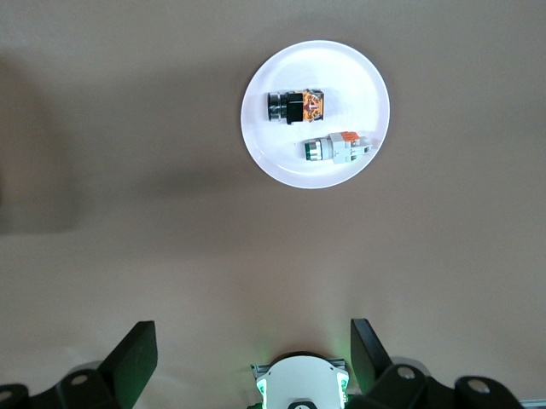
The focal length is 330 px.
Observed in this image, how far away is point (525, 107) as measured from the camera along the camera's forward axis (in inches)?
16.48

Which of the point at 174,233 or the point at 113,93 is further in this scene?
the point at 174,233

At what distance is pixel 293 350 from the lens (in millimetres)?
644

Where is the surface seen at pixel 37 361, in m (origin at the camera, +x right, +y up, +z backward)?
(-0.480, -0.315, -0.661)

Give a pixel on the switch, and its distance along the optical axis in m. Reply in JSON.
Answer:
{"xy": [296, 106], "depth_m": 0.391}

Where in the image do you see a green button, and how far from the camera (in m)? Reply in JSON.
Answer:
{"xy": [334, 147], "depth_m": 0.408}

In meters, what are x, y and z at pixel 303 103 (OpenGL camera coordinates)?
(0.034, 0.121, -0.390)

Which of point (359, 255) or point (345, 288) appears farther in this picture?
point (345, 288)

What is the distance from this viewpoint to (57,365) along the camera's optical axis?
2.192 ft

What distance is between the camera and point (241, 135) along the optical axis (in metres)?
0.439

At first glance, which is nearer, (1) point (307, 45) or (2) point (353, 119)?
(1) point (307, 45)

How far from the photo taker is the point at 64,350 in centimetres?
64.5

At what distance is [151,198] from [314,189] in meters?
0.238

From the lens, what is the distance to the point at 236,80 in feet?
1.329

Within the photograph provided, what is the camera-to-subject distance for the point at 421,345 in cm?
63.8

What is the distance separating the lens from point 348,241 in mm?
519

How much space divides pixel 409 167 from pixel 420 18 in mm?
183

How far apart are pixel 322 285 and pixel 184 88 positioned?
0.376 m

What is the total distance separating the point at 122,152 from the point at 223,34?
0.682 ft
